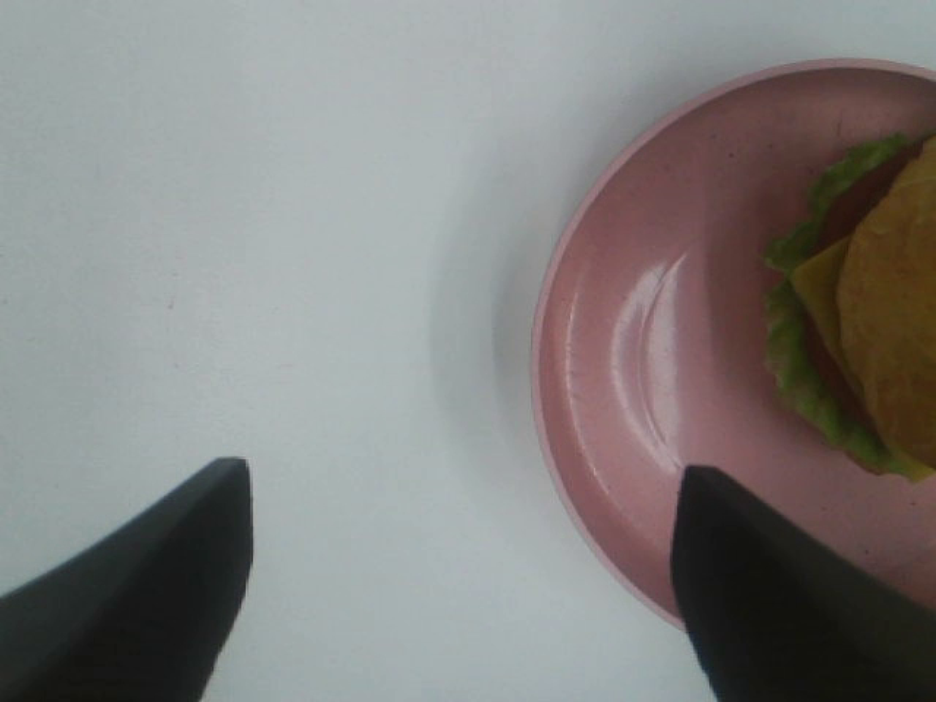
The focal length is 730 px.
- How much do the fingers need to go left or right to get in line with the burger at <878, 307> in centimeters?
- 10.8 centimeters right
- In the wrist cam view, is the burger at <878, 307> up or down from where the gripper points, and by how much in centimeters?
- 0.8 centimeters up
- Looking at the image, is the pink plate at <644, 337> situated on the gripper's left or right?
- right
